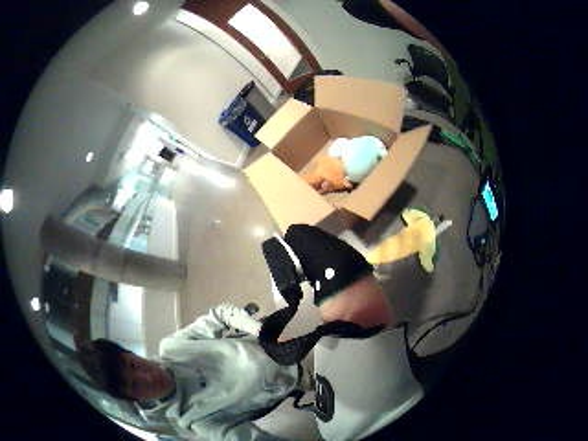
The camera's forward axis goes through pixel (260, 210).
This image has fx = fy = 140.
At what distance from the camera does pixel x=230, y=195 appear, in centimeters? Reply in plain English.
The camera sees pixel x=230, y=195 at a depth of 240.4 cm.

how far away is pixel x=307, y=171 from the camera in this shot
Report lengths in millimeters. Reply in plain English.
From the lens, pixel x=307, y=171 is about 497 mm away.

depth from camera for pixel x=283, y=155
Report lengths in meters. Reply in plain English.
Pixel x=283, y=155 is at a depth of 0.450 m.

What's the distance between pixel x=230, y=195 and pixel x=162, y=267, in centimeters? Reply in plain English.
Pixel x=230, y=195 and pixel x=162, y=267 are 202.4 cm apart.

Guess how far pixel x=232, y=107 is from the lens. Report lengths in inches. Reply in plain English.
The depth of pixel x=232, y=107 is 76.1 in.

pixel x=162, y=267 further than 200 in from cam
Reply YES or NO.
NO

